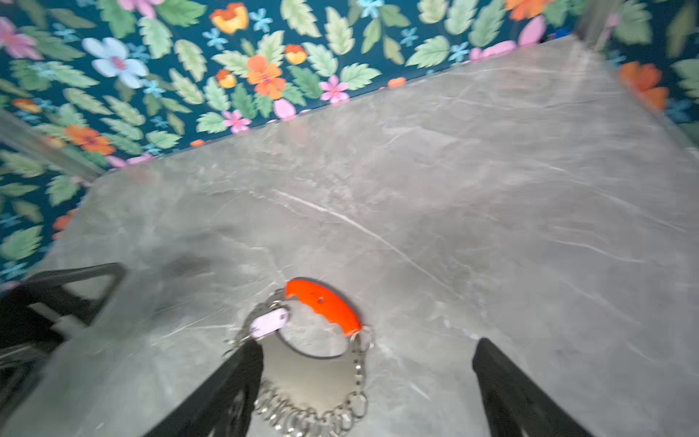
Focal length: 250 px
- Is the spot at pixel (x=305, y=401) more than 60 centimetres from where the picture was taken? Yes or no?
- No
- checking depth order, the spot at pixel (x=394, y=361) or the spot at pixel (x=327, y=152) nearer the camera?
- The spot at pixel (x=394, y=361)
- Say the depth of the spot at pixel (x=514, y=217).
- 29.3 centimetres
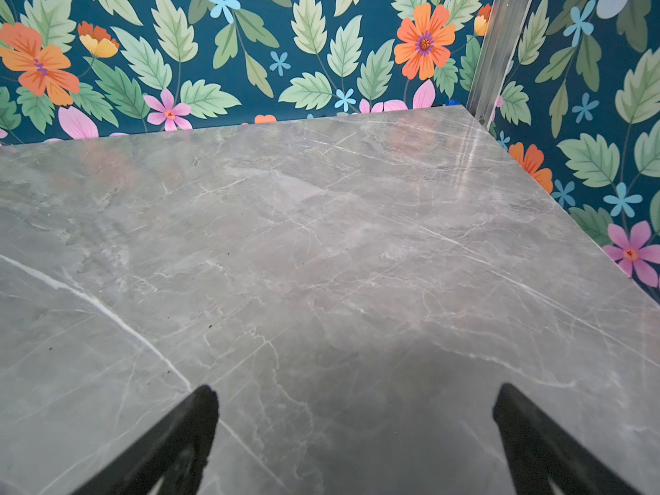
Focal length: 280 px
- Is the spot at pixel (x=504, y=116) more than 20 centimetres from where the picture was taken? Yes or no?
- Yes
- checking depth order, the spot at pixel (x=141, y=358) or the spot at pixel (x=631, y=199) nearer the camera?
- The spot at pixel (x=141, y=358)
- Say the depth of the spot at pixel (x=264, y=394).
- 17.4 centimetres
